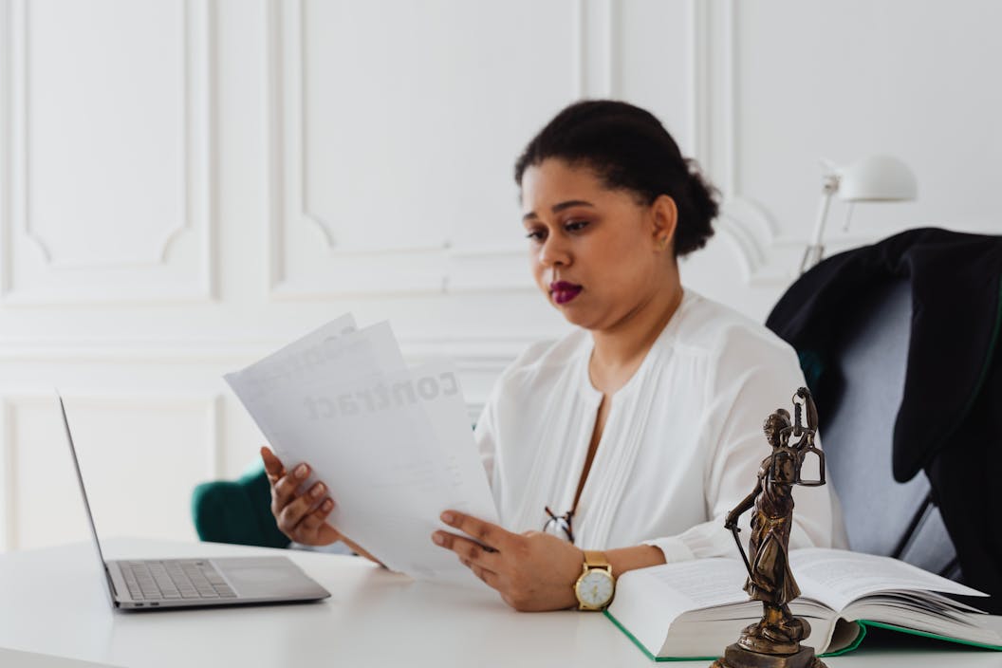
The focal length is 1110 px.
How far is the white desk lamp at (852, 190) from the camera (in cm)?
200.0
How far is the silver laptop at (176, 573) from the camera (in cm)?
121.9
